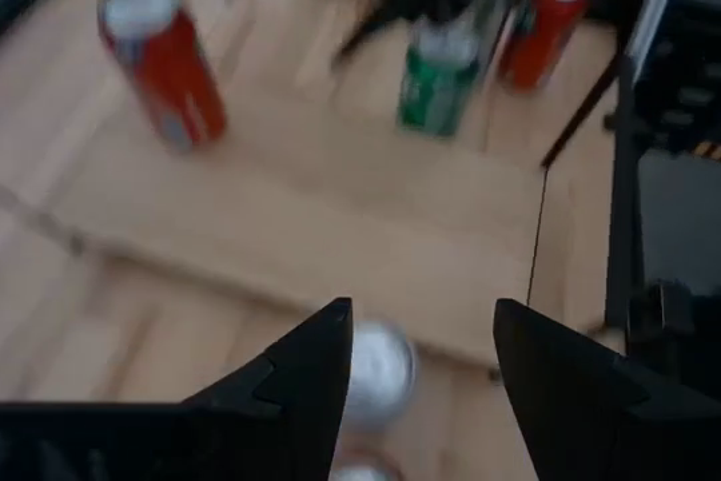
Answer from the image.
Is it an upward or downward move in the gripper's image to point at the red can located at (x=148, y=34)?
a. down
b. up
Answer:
b
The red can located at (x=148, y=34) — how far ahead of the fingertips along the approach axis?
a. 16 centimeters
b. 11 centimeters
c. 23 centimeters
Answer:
c
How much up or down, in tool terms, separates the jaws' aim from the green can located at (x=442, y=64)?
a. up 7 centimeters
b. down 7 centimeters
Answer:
a
